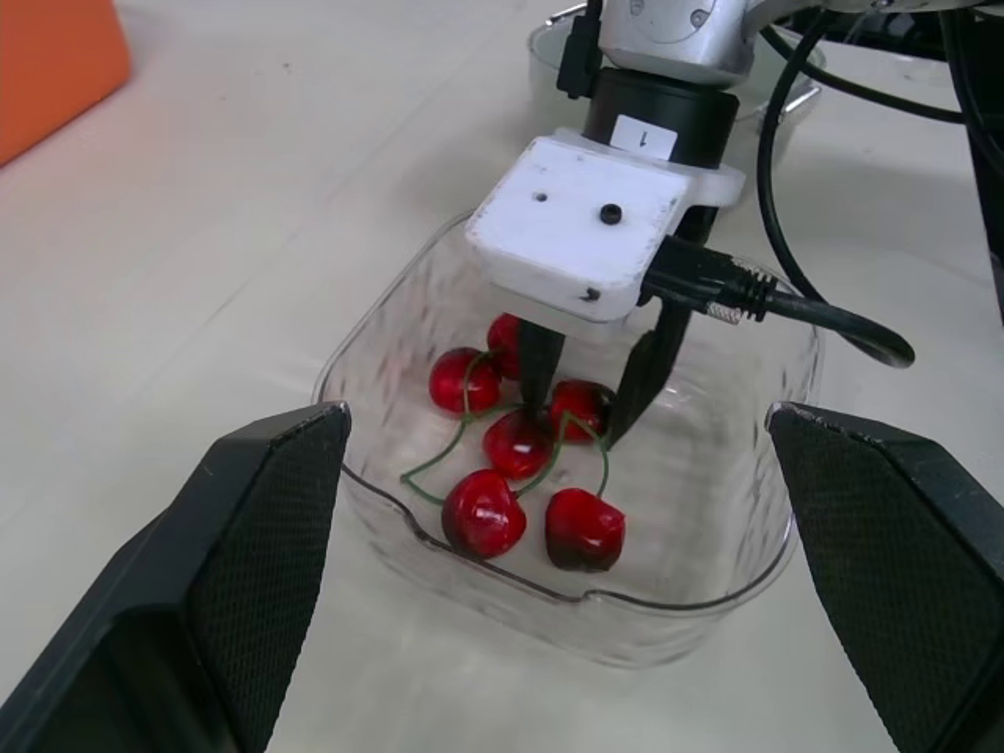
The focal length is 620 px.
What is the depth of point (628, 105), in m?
0.192
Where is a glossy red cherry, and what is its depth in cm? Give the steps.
Location: (518, 446)
Endpoints: (495, 421), (542, 468)
Size in pixels = √((542 - 495)² + (468 - 421)²) = 66 px
Physical size ≈ 2.6 cm
Distance = focal length · physical size / size in pixels = 620 · 2.6 / 66 = 24.4 cm
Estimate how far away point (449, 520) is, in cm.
22.8
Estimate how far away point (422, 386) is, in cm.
27.7
